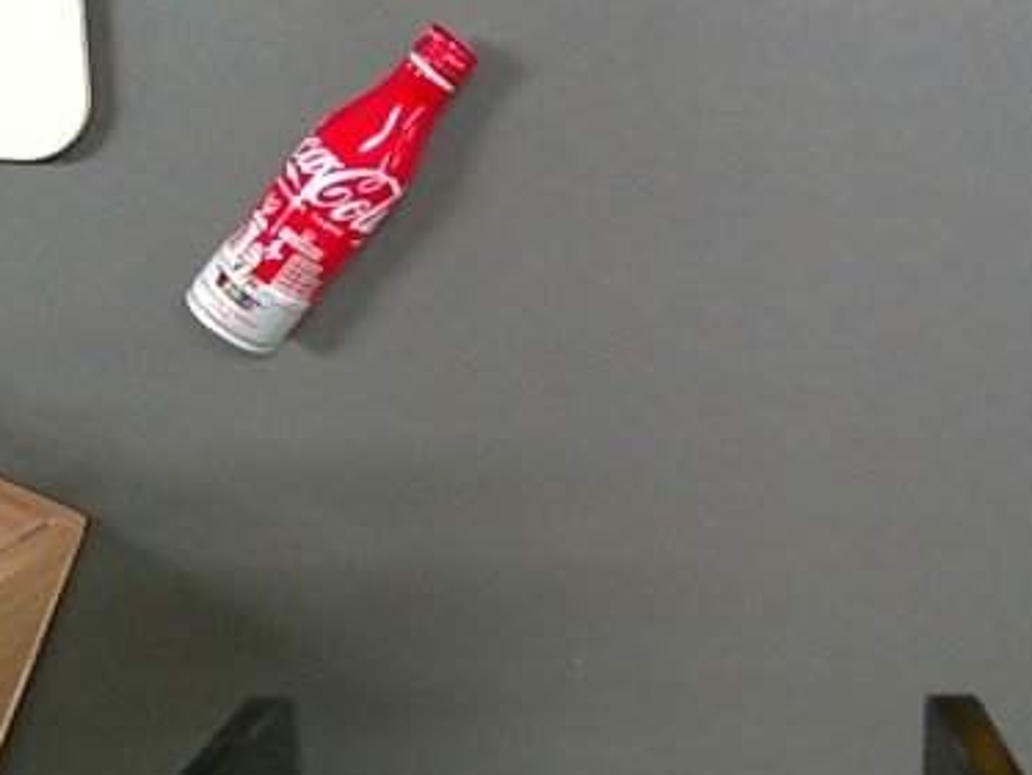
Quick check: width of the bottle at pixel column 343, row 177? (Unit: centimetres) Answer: approximately 5.2 centimetres
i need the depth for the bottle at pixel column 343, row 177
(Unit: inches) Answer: approximately 20.1 inches
